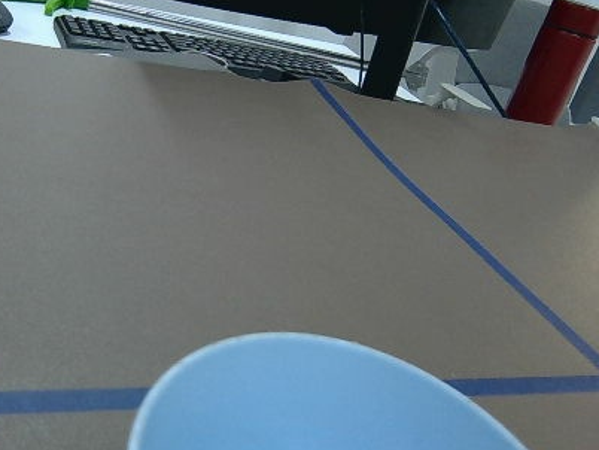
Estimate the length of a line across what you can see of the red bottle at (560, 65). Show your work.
Real span ~ 6.3 cm
Edges: (529, 51), (580, 75)
Span in pixels = sqrt((580 - 529)**2 + (75 - 51)**2) = 56 px
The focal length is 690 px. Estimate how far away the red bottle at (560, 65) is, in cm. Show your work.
Distance from the camera = focal length * real span / span in pixels = 690 * 6.3 / 56 = 77.6 cm
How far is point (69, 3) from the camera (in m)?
1.079
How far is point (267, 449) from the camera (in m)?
0.160
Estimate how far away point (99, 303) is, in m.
0.277
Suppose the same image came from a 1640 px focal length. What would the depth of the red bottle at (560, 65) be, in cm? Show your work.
Distance from the camera = focal length * real span / span in pixels = 1640 * 6.3 / 56 = 184.5 cm
